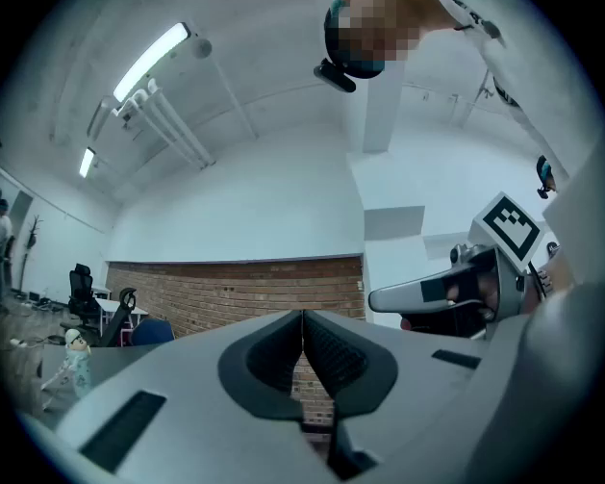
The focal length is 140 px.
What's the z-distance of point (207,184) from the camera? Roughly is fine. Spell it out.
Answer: one hundred sixty-five centimetres
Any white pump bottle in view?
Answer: no
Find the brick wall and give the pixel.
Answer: (235,289)
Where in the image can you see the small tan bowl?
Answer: small tan bowl not found
